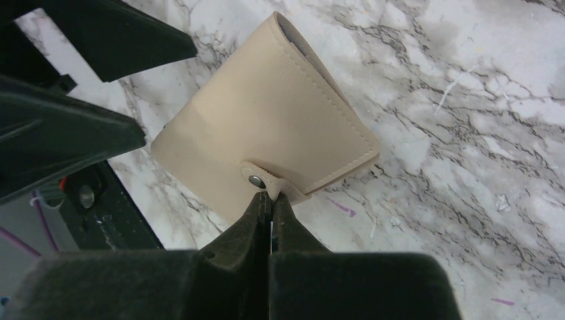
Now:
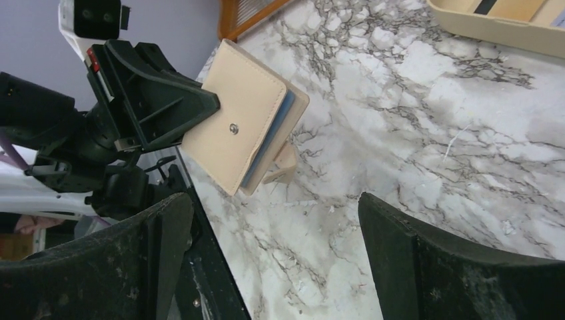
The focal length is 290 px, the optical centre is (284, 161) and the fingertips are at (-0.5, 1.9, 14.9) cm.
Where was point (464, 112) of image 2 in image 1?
[472, 45]
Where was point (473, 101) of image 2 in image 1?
[488, 29]
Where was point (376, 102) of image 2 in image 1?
[346, 15]
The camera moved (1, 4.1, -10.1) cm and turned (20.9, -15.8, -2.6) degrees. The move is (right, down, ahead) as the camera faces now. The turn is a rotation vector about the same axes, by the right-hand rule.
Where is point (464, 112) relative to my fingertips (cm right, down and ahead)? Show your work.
In image 1: (472, 45)
Lens distortion: small
Without the rotation = (472, 45) rotated by (-20.9, 15.8, 2.6) degrees = (595, 155)
Parallax in x = 595 - 464 = 131 px
Pixels from centre = 595 - 284 = 311 px
Depth = (focal length * move right - pixels from centre * move ahead) / parallax = (290 * 1 - 311 * (-10.1)) / 131 = (290 - (-3141.1)) / 131 = 3431.1 / 131 = 26.2 cm
Right of the camera ~ 16.5 cm
Down from the camera ~ -4.5 cm
Offset = (right, down, depth) - fingertips = (16.5, -4.5, 26.2) - (-0.5, 1.9, 14.9) = (17.0, -6.4, 11.3) cm
Between the fingers? no
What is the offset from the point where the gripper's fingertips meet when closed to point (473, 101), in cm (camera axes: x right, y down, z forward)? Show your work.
In image 1: (488, 29)
Lens distortion: small
Without the rotation = (488, 29) rotated by (-20.9, 15.8, 2.6) degrees = (613, 137)
Parallax in x = 613 - 473 = 140 px
Pixels from centre = 613 - 284 = 329 px
Depth = (focal length * move right - pixels from centre * move ahead) / parallax = (290 * 1 - 329 * (-10.1)) / 140 = (290 - (-3322.9)) / 140 = 3612.9 / 140 = 25.8 cm
Right of the camera ~ 17.1 cm
Down from the camera ~ -5.5 cm
Offset = (right, down, depth) - fingertips = (17.1, -5.5, 25.8) - (-0.5, 1.9, 14.9) = (17.6, -7.4, 10.9) cm
Between the fingers? no
